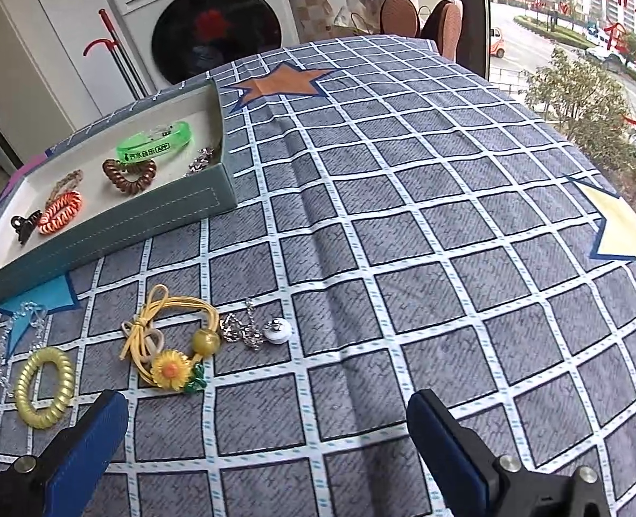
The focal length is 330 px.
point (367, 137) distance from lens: 250 mm
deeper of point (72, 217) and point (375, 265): point (72, 217)
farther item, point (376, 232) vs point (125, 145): point (125, 145)
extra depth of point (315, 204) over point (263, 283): 31 mm
